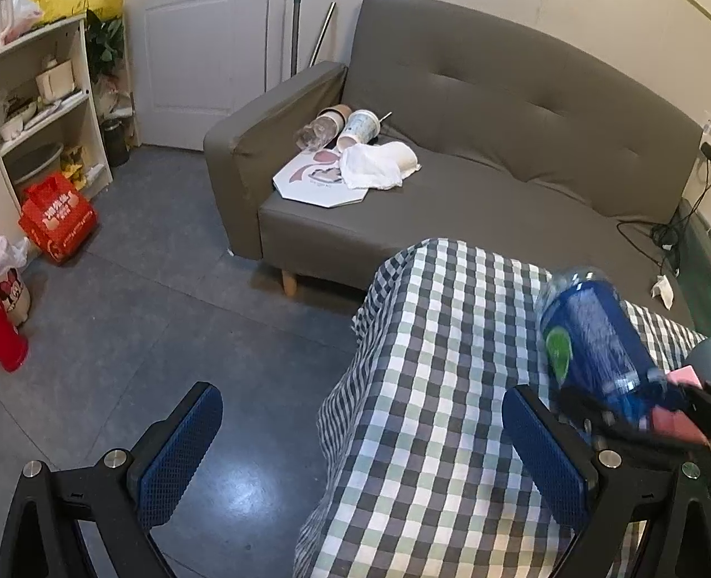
1. How far is the grey sofa located at x=485, y=142 from where the picture was taken?
1: 428mm
2: 864mm
3: 212mm
2
2. From the camera's point of view, which is nearer: the spot at x=298, y=511 or the spot at x=331, y=388?
1: the spot at x=331, y=388
2: the spot at x=298, y=511
2
3. distance from camera to the spot at x=387, y=451?
1: 371mm
2: 765mm
3: 180mm
3
4. Please give distance of the grey sofa located at x=485, y=142 from the spot at x=387, y=451.
1: 1874mm
2: 3799mm
3: 7704mm
4: 924mm
4
5. What's the depth to the spot at x=319, y=50?
1: 921mm
2: 554mm
3: 333mm
4: 200mm
1
6. Compared to the spot at x=523, y=282, how much farther from the lens is the spot at x=205, y=517?
1: 387mm
2: 238mm
2
